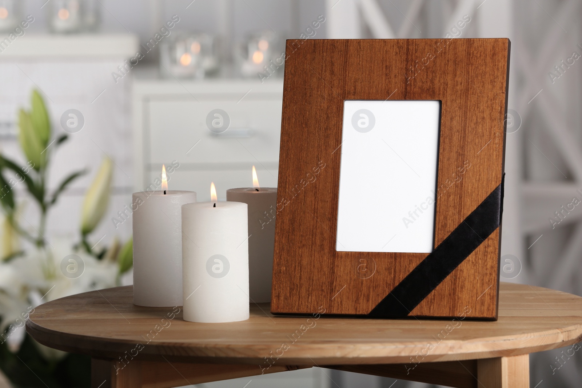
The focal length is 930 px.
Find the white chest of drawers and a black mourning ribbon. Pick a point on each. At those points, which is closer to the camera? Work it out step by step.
White chest of drawers: pixel (200, 145), depth ≈ 165.3 cm
Black mourning ribbon: pixel (443, 259), depth ≈ 74.5 cm
Compare the depths: 74.5 < 165.3
Answer: black mourning ribbon
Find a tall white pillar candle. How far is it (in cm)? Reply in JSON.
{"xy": [215, 261], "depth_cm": 73.3}
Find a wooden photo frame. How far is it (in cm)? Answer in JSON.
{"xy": [455, 178], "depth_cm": 75.1}
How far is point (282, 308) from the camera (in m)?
0.748
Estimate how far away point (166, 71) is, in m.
1.793
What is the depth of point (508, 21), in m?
1.365
